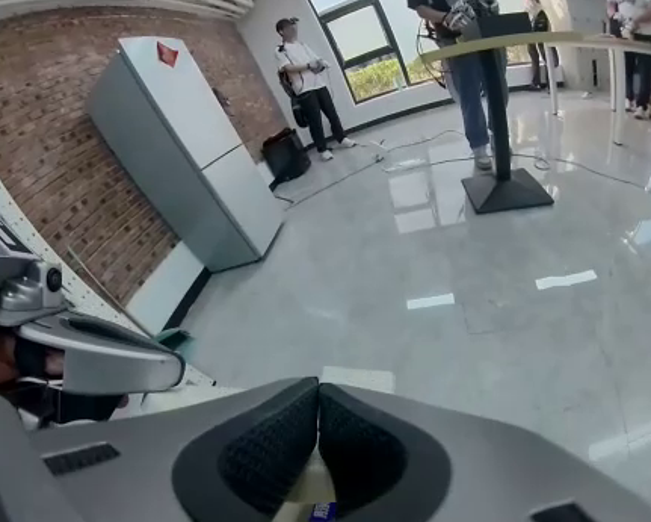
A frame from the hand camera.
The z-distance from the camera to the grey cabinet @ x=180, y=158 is 1.1 meters.
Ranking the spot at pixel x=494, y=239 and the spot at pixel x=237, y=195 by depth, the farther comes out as the spot at pixel x=237, y=195.
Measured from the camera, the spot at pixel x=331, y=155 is 2.7 meters away.
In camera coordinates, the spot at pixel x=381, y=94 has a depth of 3.3 meters.
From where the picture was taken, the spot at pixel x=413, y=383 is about 0.5 meters away.
